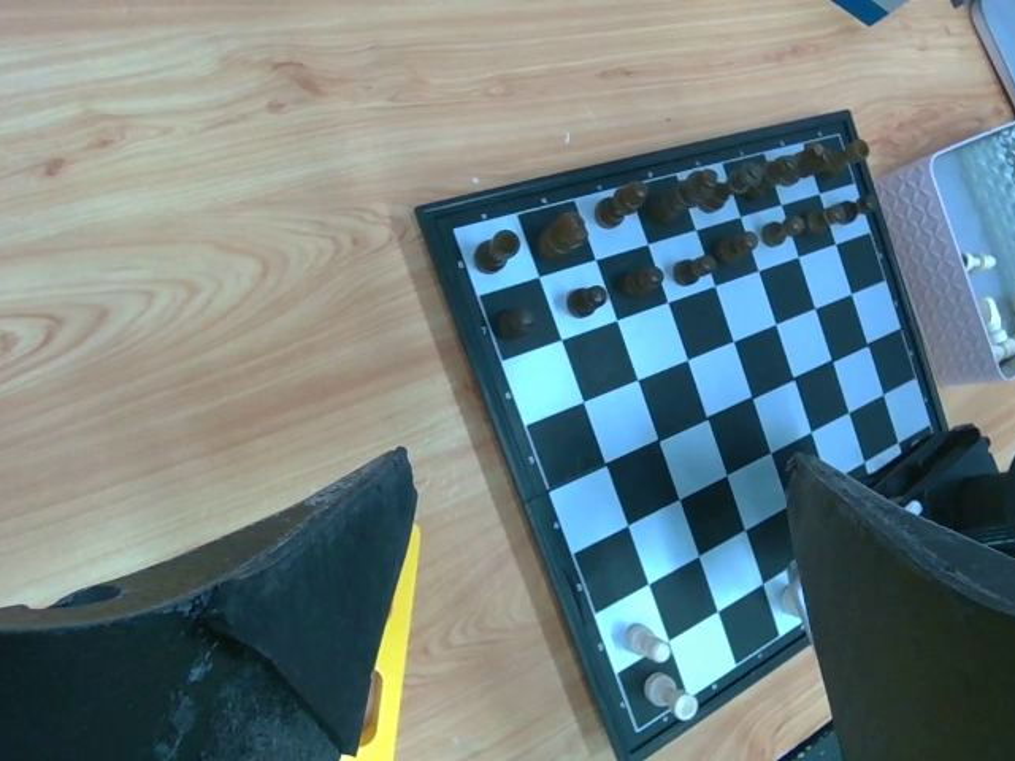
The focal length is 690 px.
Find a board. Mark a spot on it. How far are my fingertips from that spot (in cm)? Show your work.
Where the fingertips would meet: at (600, 467), depth: about 14.9 cm
Board: at (668, 397), depth: about 39.5 cm
Ahead = object depth - fingertip depth = 39.5 - 14.9 = 24.6 cm
Right of the fingertips: about 3.7 cm
Down from the fingertips: about -1.2 cm
Straight-line distance = sqrt(ahead^2 + right^2 + down^2) = sqrt(24.6^2 + 3.7^2 + (-1.2)^2) = 24.9 cm
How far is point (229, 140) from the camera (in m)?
0.323
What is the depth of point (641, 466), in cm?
38.4
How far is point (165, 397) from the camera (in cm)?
30.5
